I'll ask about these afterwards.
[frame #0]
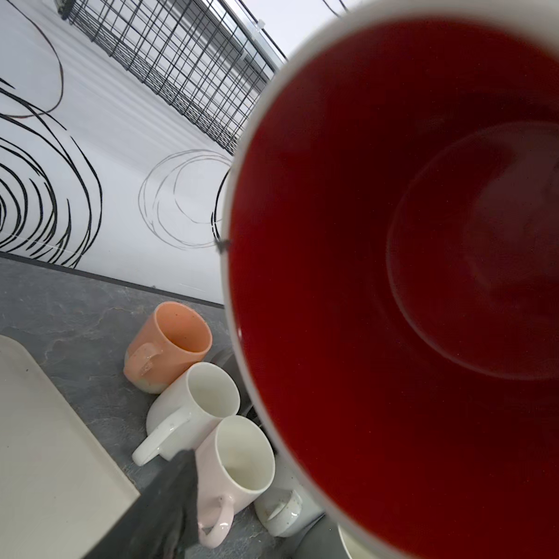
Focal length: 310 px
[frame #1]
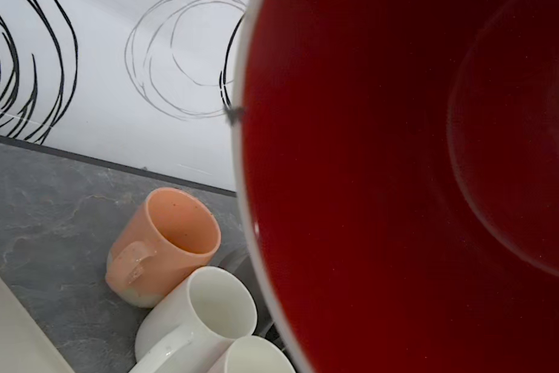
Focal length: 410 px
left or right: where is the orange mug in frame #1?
Left

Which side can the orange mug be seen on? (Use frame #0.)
Left

